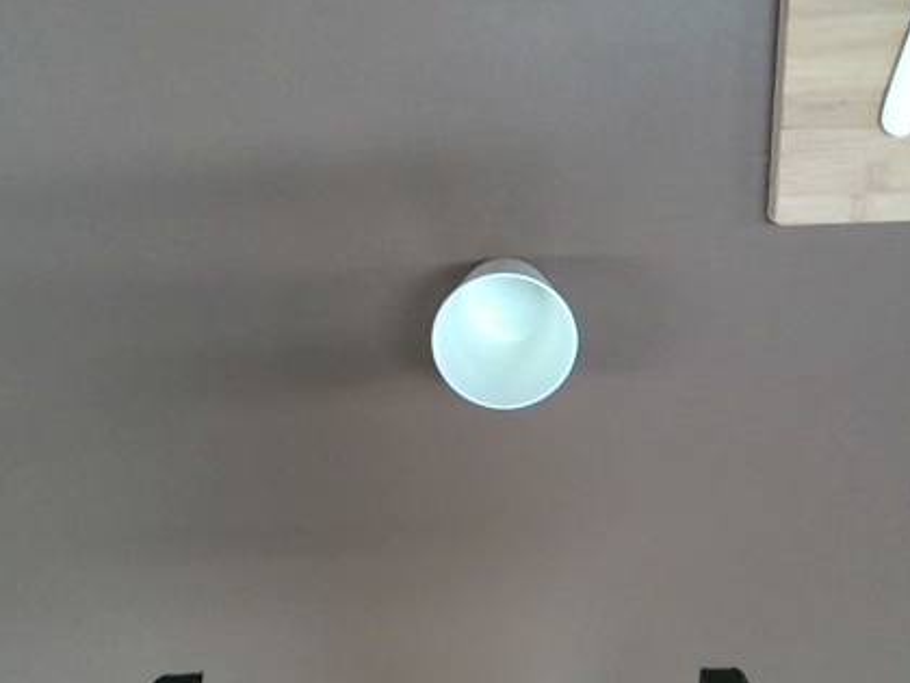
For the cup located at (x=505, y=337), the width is 7.7 cm.
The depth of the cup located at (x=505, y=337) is 48.1 cm.
